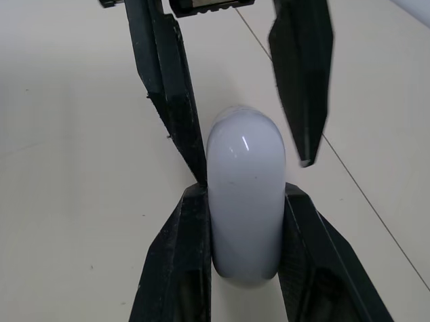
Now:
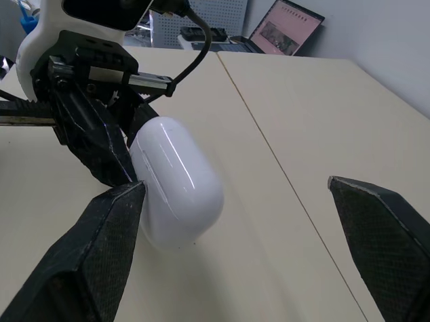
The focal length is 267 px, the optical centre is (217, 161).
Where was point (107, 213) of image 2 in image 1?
on the gripper
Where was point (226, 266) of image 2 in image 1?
hidden
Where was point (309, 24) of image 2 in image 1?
out of view
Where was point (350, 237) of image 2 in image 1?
on the gripper
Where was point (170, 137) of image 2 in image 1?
moved
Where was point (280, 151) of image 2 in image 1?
hidden
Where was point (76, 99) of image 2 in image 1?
moved
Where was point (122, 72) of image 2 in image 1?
moved
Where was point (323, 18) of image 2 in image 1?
out of view
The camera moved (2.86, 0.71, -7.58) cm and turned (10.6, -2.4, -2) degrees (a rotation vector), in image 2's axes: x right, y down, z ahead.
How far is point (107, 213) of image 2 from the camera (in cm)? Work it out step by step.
Same point in image 1: it moves with the camera, so can't triangulate
Estimated depth ≈ 7.0 cm
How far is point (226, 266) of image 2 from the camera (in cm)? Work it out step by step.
Same point in image 1: hidden, so can't triangulate
Estimated depth ≈ 24.8 cm
